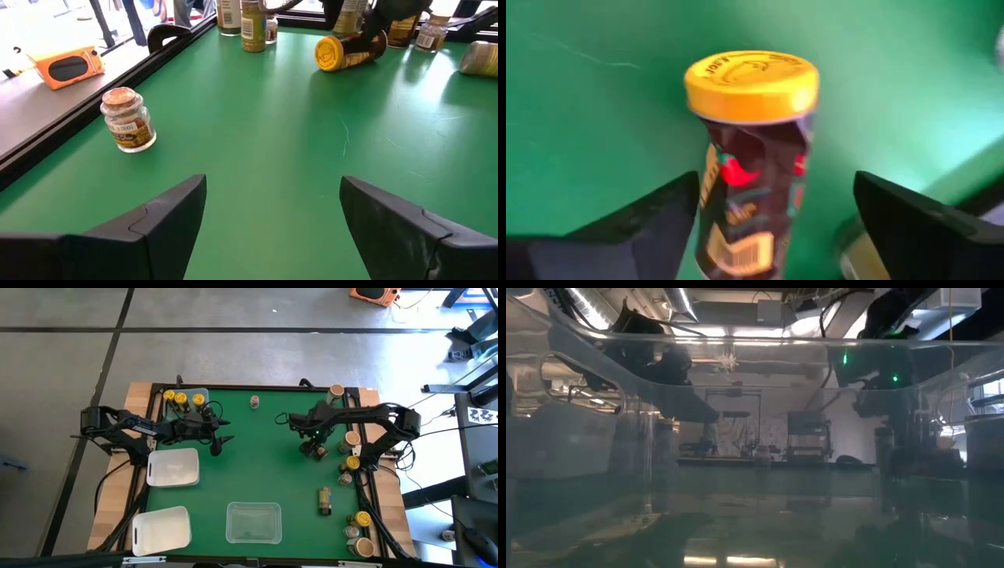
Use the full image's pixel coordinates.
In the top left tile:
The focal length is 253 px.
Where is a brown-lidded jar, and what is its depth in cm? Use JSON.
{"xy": [128, 119], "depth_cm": 24.1}
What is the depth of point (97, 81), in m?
2.051
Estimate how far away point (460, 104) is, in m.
0.322
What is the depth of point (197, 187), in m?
0.091
